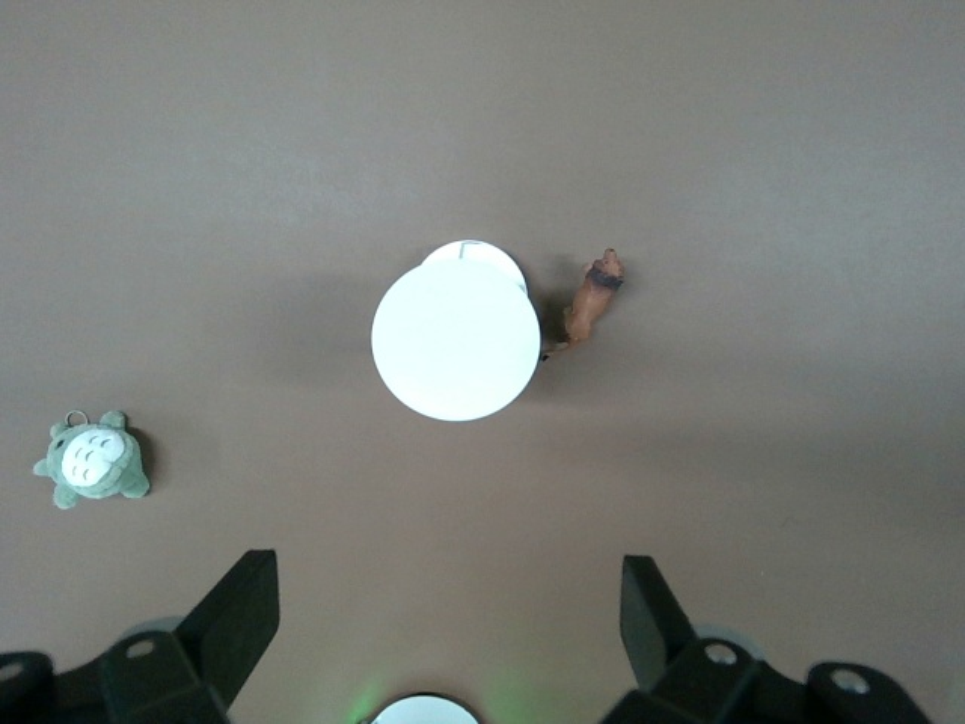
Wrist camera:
<question>With depth held fixed, what translation aligns the gripper with the lion near 590,306?</question>
<answer>Right 10.8 centimetres; up 8.6 centimetres.</answer>
<question>How far to go forward till I'm level with the lion near 590,306?</question>
<answer>40.6 centimetres.</answer>
